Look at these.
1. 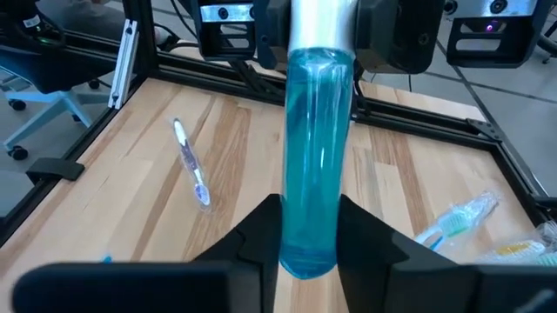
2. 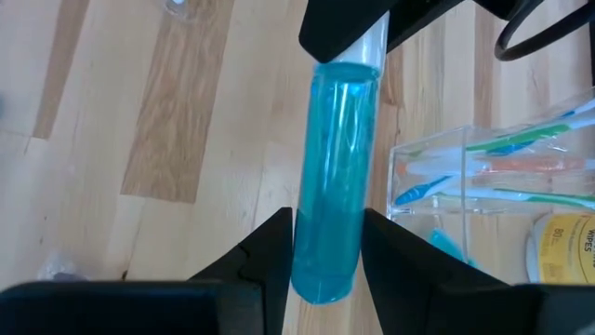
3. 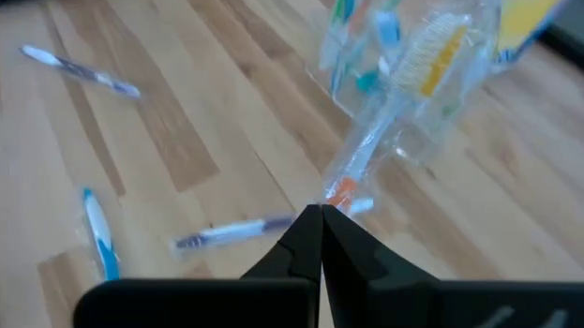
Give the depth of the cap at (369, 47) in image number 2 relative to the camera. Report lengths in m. 0.09 m.
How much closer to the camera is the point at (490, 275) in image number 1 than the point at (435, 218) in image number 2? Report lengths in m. 0.25 m.
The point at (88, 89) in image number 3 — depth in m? 0.36 m.
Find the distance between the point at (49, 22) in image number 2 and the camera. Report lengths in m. 0.19 m.
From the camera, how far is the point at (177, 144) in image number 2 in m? 0.21 m.
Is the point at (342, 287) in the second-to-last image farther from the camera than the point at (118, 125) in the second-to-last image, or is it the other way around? The point at (118, 125) in the second-to-last image.
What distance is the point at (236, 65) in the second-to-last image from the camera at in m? 0.23 m.
